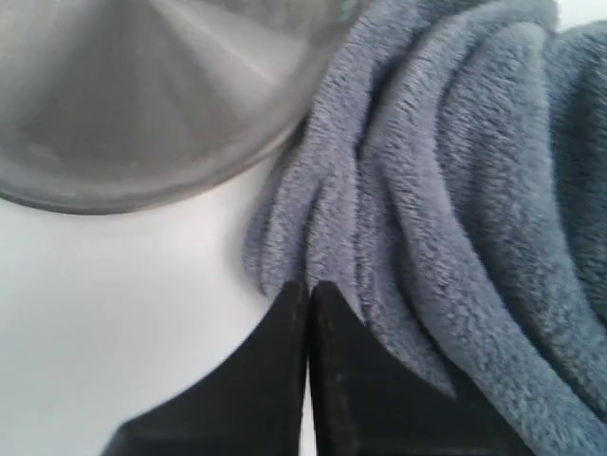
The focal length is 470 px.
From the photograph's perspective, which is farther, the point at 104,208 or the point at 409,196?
the point at 104,208

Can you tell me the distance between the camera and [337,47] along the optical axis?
23.3 cm

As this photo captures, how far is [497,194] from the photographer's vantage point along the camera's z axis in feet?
0.537

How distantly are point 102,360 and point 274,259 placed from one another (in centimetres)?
10.4

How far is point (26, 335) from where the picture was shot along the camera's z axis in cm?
23.2

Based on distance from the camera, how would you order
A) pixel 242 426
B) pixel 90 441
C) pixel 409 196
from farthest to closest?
pixel 90 441, pixel 409 196, pixel 242 426

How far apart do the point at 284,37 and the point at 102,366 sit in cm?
18.6

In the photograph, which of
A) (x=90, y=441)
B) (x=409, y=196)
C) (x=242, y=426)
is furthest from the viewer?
(x=90, y=441)

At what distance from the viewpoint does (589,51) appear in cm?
17.4

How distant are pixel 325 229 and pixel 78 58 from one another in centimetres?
16.4

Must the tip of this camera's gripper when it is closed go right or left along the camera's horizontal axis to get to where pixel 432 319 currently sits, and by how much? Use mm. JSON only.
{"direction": "right", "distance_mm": 47}

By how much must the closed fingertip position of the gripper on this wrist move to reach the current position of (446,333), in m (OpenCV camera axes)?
(0.051, 0.012, 0.050)

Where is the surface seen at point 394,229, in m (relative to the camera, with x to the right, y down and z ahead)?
(0.035, 0.009, 0.180)

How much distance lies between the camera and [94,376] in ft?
0.750

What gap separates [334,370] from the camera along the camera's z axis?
7.5 centimetres

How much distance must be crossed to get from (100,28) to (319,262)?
172 mm

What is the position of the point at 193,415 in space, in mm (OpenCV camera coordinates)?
(-13, 26, 58)

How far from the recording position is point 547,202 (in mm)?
161

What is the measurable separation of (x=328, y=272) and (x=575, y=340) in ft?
0.286

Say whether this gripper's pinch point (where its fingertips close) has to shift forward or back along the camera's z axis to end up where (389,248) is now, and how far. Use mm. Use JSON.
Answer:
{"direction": "forward", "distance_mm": 62}

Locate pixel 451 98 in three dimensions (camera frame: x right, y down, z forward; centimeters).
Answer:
(5.7, -4.1, 17.9)

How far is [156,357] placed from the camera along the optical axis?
0.749 ft

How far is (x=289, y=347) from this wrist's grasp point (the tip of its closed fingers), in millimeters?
38

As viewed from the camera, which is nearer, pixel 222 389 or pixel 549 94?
pixel 222 389

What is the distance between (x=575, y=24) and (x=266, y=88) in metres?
0.156

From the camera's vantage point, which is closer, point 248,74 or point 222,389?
point 222,389

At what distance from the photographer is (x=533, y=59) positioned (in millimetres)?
175
